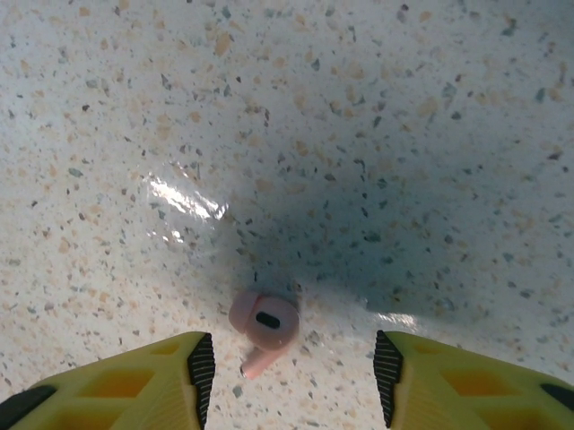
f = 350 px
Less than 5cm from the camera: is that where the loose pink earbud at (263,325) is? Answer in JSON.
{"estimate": false}
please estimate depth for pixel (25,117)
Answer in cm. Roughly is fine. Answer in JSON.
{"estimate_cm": 10}
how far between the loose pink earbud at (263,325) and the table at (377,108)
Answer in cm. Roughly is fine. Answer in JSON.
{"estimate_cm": 7}
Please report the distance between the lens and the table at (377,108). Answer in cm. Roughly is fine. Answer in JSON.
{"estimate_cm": 9}
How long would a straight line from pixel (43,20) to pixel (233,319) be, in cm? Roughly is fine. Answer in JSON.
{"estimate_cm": 10}
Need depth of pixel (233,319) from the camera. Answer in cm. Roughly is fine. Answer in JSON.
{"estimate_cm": 10}
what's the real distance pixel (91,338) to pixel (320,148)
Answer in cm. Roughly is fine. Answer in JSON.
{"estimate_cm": 10}
